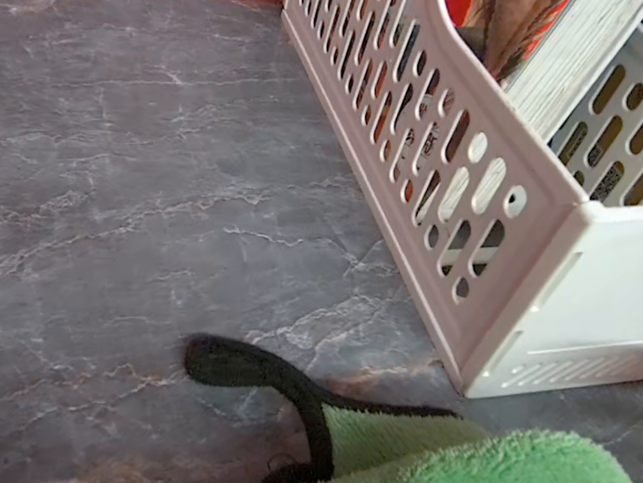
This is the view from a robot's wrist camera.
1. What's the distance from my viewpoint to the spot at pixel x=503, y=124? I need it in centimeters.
roughly 21.0 cm
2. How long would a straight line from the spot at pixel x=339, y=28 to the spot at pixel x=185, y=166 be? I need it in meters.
roughly 0.109 m
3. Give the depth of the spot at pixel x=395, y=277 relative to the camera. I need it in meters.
roughly 0.274 m
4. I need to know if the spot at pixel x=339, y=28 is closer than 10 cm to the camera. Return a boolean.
false
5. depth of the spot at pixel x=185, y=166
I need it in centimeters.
roughly 28.6 cm
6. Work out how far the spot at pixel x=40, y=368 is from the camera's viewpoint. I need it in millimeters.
roughly 203 mm
